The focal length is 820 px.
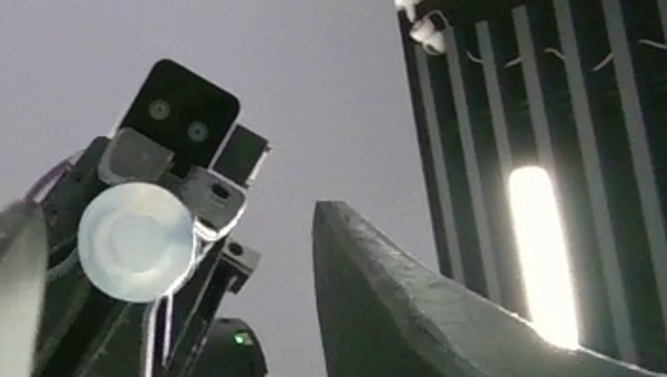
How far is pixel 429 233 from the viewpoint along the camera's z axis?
1.06m

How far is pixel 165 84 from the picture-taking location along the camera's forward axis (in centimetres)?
32.4

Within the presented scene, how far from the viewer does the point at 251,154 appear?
1.106ft

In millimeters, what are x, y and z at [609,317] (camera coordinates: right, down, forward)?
(678, 318, 2239)

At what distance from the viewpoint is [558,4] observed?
223.5cm

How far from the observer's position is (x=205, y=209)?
0.903ft

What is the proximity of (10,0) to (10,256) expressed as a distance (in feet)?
2.56

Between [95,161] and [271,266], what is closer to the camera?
[95,161]

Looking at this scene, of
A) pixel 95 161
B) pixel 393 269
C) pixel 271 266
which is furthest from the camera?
pixel 271 266

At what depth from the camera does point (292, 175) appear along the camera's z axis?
967 millimetres

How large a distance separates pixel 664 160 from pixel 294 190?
1.36 meters

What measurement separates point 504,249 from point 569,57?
1.883 feet

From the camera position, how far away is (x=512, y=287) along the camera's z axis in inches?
96.39

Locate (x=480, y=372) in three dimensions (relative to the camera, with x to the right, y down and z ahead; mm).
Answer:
(12, 16, 77)

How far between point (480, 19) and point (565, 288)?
781 millimetres

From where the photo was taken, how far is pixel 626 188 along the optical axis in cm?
219.2

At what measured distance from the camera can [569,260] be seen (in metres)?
2.32

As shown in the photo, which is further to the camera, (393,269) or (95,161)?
(95,161)

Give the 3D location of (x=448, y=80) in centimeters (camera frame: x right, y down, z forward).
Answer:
(33.3, -33.0, 253.8)

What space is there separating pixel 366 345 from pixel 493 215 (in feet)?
7.87

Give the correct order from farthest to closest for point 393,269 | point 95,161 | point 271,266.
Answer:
point 271,266, point 95,161, point 393,269

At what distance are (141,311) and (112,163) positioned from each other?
2.89 inches
